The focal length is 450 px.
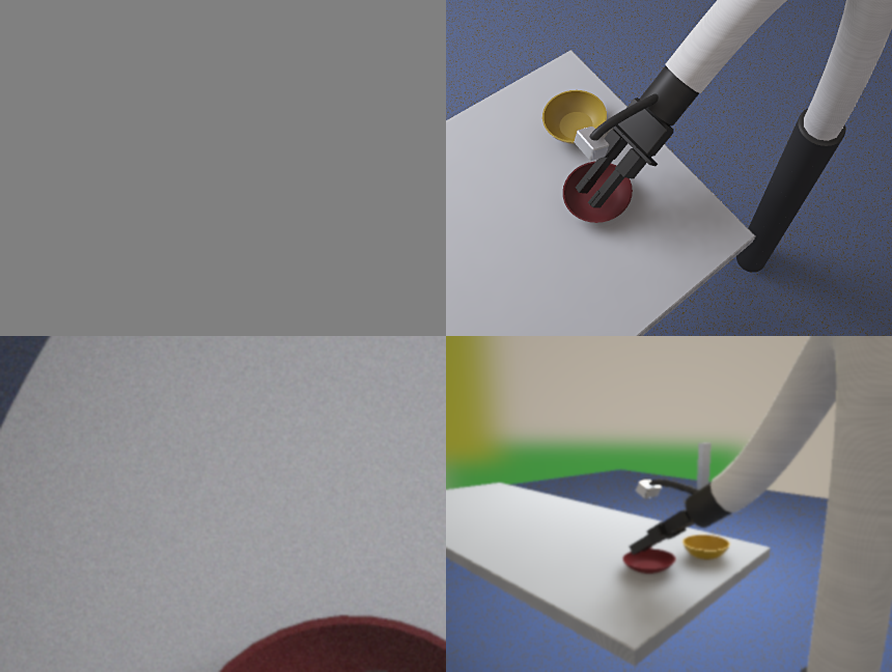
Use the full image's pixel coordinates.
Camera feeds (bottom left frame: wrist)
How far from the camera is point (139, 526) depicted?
21.1cm

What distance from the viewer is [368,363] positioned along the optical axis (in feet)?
0.79

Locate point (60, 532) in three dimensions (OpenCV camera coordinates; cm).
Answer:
(-8.4, 1.2, 22.3)

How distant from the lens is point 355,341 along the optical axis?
25.5cm

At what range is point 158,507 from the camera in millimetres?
214

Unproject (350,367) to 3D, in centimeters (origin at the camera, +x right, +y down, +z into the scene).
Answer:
(6.9, -7.9, 24.2)

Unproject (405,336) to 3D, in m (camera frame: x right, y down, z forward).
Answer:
(0.107, -0.108, 0.251)

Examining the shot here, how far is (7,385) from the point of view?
1.68 metres

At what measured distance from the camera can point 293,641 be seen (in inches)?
5.54

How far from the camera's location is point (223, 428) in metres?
0.23

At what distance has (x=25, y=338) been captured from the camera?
1888mm

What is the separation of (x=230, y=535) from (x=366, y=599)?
0.214 ft

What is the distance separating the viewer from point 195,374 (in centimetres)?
26.7
